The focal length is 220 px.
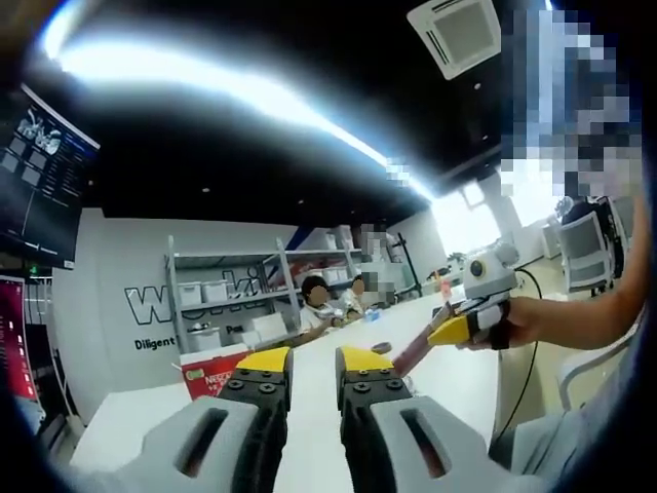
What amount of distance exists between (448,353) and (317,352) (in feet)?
2.362

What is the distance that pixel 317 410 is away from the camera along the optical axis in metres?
0.416

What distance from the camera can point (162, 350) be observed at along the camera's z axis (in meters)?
1.862

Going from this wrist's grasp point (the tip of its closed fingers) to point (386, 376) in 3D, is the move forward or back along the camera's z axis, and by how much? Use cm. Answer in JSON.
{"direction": "back", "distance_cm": 5.3}

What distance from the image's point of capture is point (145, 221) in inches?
87.00

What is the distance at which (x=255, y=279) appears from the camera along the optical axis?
10.521ft

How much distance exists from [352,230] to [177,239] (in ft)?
13.227

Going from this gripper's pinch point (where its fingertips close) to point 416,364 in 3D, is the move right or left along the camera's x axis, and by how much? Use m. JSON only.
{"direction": "right", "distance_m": 0.101}

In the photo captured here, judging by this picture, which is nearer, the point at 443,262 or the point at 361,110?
the point at 361,110

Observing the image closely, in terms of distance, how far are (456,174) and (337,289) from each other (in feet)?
13.285

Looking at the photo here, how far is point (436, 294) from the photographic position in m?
1.671

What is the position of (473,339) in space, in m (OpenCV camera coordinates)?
(0.182, 0.108, 0.194)

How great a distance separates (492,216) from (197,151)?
616.4 centimetres

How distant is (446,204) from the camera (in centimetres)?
518.7

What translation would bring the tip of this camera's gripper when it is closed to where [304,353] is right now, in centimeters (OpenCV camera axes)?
(-9.1, 52.6, 96.7)

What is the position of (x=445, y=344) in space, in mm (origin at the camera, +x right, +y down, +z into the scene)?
(130, 101, 185)

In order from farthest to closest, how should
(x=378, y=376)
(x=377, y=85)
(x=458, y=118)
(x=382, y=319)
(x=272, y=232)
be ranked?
(x=272, y=232), (x=458, y=118), (x=377, y=85), (x=382, y=319), (x=378, y=376)

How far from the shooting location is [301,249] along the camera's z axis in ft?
13.766

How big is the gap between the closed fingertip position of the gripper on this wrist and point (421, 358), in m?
0.140

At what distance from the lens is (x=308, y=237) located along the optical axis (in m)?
4.463

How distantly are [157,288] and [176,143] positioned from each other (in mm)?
1727

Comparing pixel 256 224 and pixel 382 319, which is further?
pixel 256 224

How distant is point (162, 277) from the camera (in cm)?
220.1

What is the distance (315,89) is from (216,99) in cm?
97.9

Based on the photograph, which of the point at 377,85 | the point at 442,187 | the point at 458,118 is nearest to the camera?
the point at 377,85

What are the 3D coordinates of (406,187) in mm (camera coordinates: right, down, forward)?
(1894, -1376, 4456)
